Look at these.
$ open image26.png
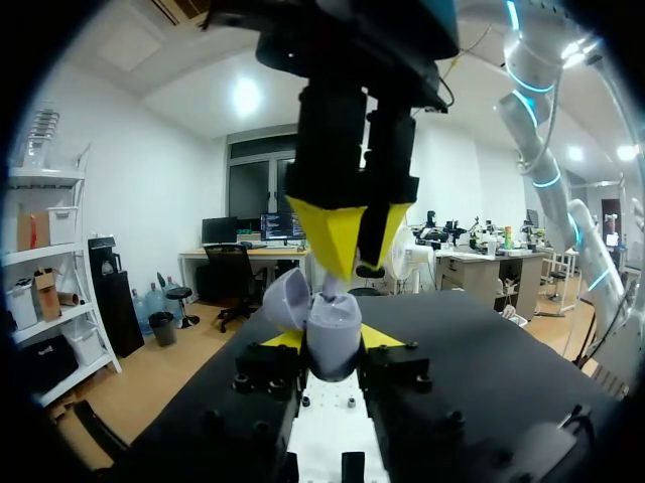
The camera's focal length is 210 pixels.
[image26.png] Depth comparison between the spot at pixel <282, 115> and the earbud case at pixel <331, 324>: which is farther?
The spot at pixel <282, 115>.

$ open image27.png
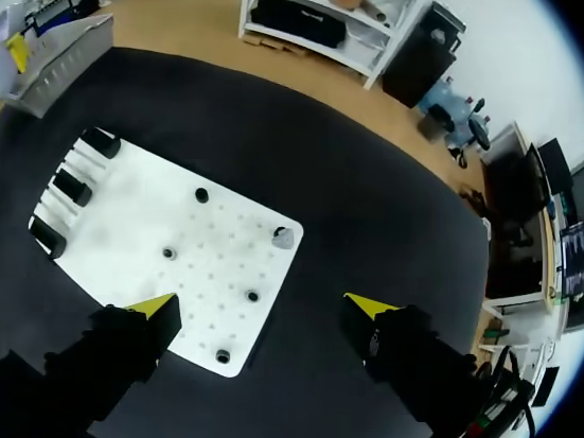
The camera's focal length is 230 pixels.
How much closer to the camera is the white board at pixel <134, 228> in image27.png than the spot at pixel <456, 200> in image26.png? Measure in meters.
2.27 m.

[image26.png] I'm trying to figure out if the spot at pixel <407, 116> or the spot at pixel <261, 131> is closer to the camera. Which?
The spot at pixel <407, 116>.

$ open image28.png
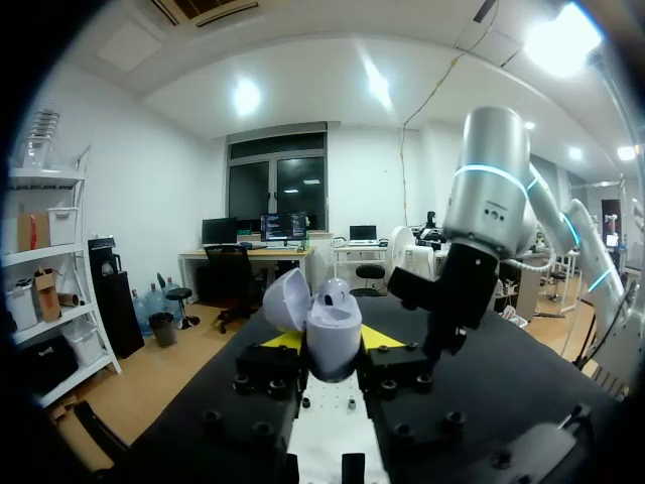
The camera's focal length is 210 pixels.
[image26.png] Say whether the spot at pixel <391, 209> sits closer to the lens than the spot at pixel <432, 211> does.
Yes.

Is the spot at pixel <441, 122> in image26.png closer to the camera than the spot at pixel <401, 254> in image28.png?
No.

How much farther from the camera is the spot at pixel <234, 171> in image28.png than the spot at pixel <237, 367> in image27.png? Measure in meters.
2.85 m.

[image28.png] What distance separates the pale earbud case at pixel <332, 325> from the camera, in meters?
Approx. 0.08 m.

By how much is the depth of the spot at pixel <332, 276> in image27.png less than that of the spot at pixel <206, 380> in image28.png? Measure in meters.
0.04 m.

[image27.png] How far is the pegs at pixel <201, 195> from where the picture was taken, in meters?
Approx. 0.19 m.

